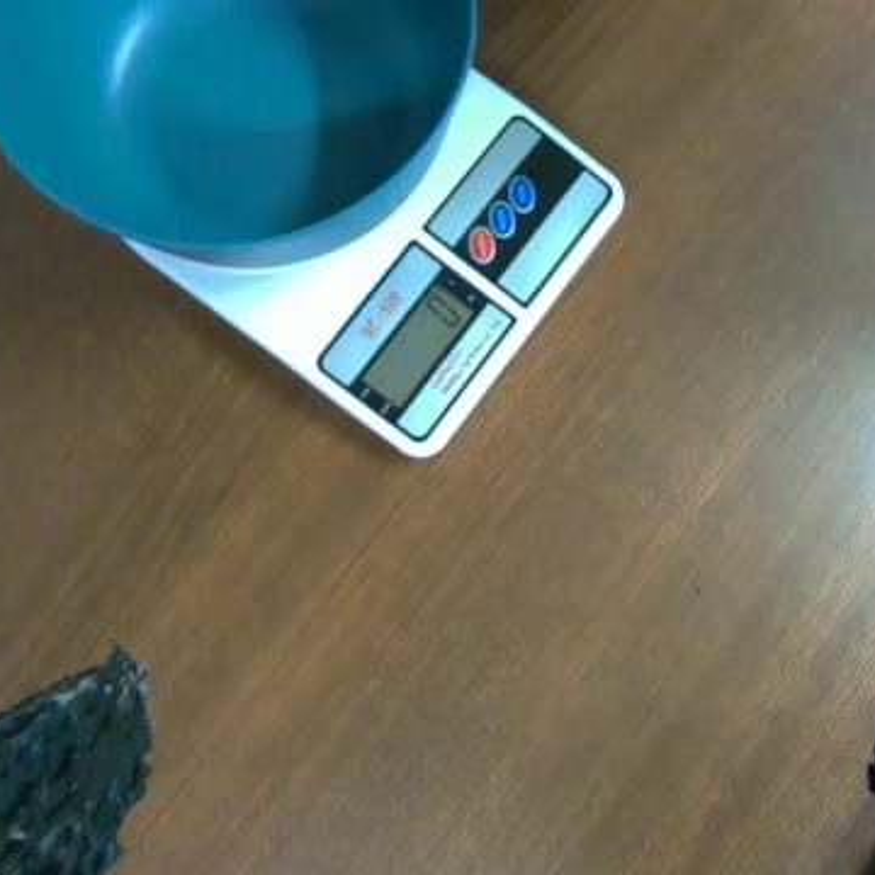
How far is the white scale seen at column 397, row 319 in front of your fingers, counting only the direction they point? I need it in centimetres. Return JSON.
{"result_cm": 24.9}
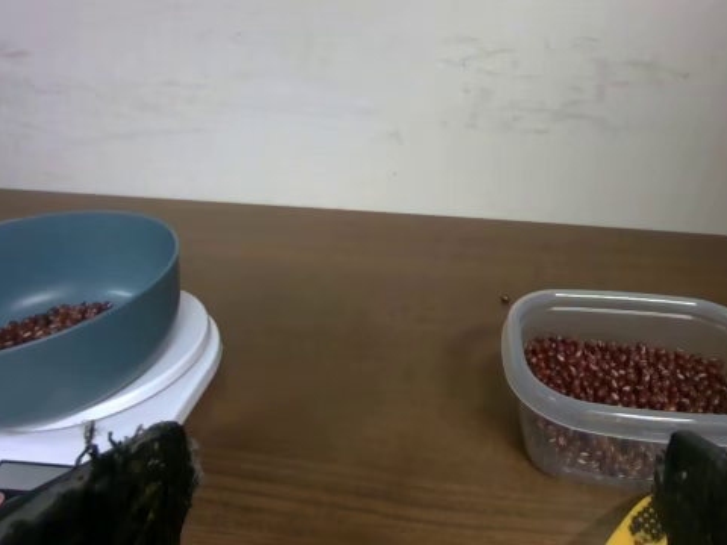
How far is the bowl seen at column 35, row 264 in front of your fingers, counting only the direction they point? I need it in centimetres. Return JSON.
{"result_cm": 24.1}
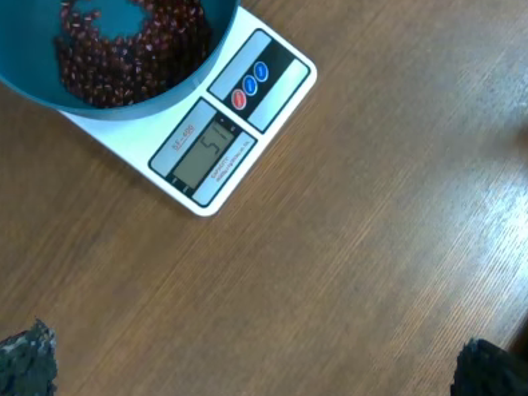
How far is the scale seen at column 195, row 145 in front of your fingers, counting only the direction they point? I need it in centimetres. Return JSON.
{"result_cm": 24.5}
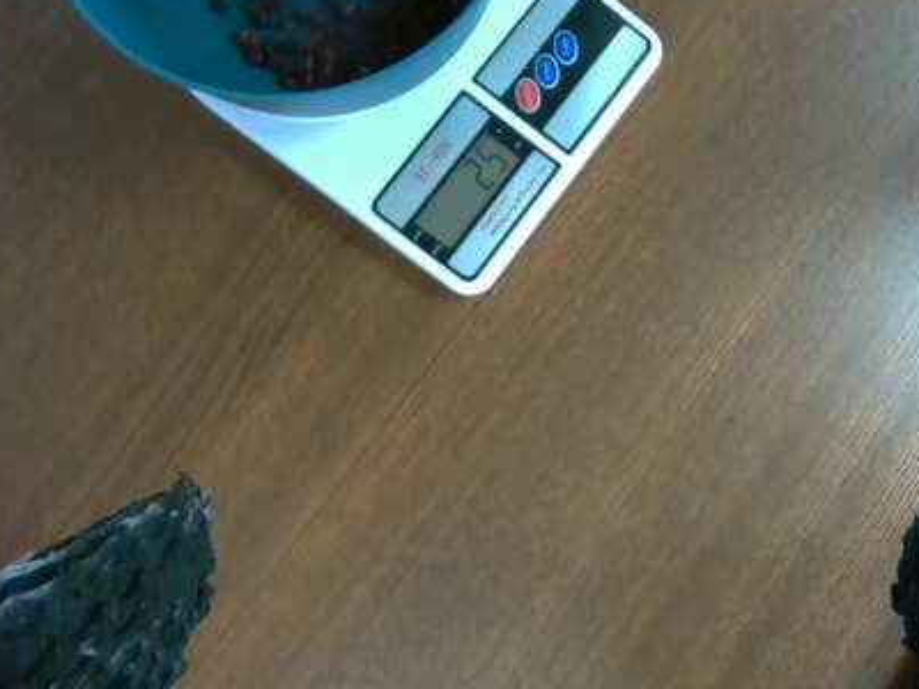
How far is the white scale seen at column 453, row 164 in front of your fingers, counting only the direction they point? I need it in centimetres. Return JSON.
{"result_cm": 24.8}
